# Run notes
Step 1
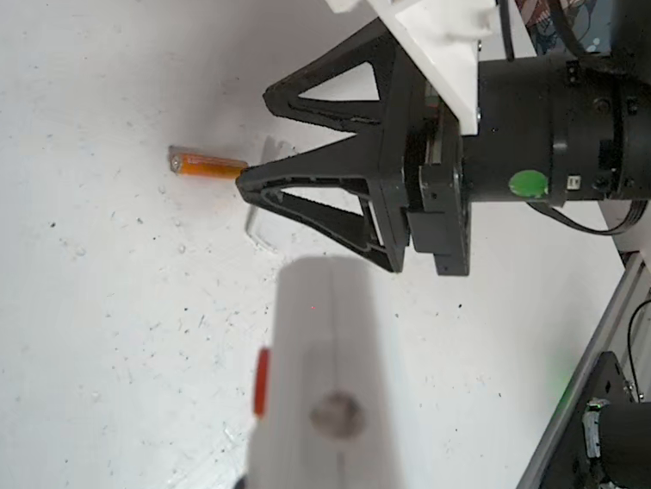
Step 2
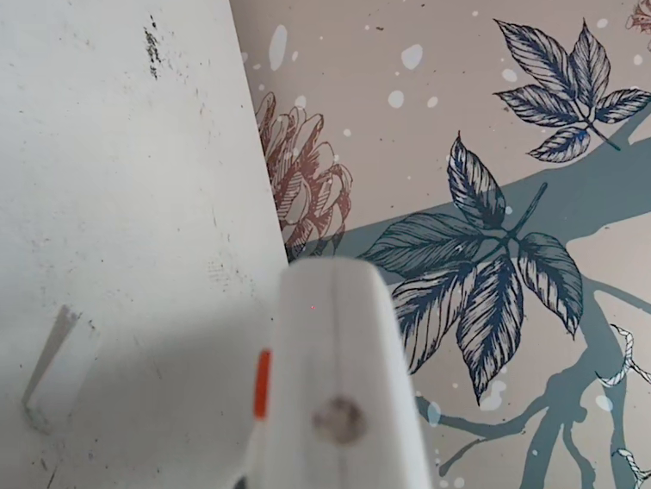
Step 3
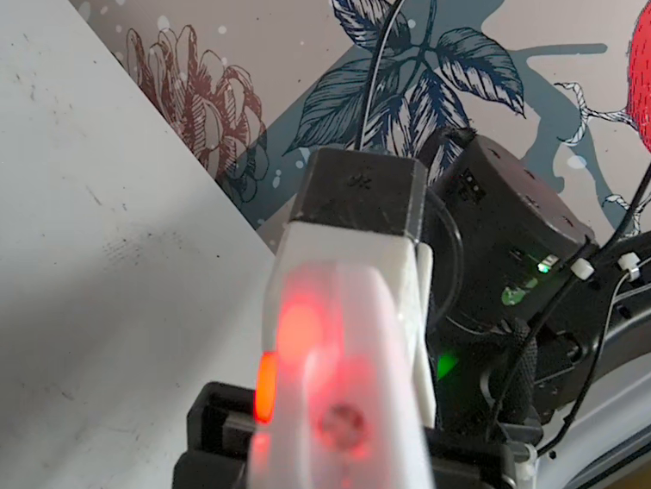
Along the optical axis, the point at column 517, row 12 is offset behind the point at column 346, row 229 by 52.5 cm.
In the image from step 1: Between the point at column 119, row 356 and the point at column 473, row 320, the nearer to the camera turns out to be the point at column 119, row 356.
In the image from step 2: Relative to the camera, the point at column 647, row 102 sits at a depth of 73.2 cm.
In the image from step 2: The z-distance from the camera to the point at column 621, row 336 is 75.6 cm.
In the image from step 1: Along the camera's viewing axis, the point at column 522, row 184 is 22.6 cm out.
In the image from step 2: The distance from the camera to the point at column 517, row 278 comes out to 78.4 cm.
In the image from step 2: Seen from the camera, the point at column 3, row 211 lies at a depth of 30.7 cm.
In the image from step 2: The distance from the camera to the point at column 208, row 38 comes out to 68.5 cm.
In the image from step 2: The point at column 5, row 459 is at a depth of 28.1 cm.
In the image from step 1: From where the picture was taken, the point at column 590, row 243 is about 65.3 cm away.
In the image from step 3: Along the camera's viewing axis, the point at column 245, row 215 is 80.9 cm out.
